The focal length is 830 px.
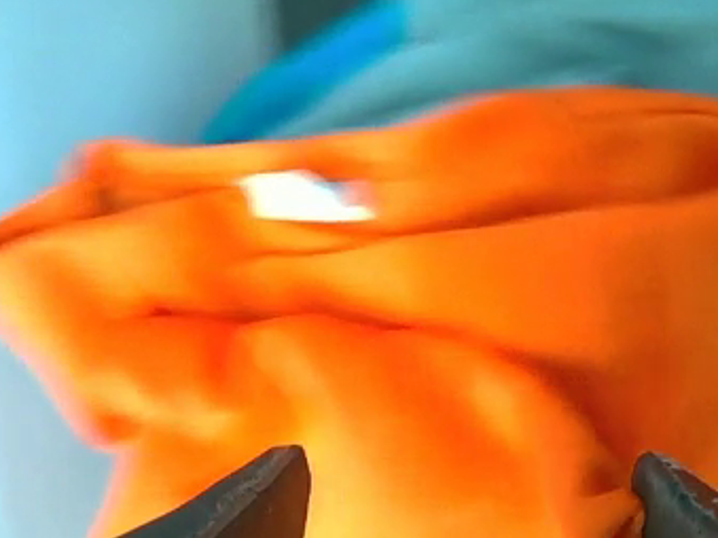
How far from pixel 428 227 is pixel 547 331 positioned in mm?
37

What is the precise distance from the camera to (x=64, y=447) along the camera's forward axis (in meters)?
0.330

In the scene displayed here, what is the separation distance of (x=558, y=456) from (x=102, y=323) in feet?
0.470

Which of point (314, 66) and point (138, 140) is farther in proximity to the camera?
point (138, 140)

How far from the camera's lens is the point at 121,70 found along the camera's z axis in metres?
0.345

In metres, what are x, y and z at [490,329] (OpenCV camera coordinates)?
(0.030, 0.014, 0.186)

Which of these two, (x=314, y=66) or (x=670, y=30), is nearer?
(x=670, y=30)

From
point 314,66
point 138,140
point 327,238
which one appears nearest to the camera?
point 327,238

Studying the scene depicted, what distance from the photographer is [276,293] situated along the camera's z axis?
0.737 ft

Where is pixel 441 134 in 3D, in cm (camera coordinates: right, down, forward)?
(1.9, -3.0, 18.8)

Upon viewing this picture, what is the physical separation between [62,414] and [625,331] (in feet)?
0.767

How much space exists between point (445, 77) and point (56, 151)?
0.173 m

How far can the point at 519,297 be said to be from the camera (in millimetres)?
182

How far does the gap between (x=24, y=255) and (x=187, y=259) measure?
5.1 cm

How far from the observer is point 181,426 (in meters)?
0.237

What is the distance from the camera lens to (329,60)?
0.265 meters

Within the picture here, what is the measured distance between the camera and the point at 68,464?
33.0 cm

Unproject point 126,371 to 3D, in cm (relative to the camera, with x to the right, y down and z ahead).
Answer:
(-6.5, 3.0, 24.4)

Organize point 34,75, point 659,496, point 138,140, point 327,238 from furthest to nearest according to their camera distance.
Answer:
point 138,140 → point 34,75 → point 327,238 → point 659,496

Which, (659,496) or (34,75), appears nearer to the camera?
(659,496)

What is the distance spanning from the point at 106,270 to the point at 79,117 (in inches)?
4.28

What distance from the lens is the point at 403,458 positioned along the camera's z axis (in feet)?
0.632

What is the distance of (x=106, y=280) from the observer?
0.249 m
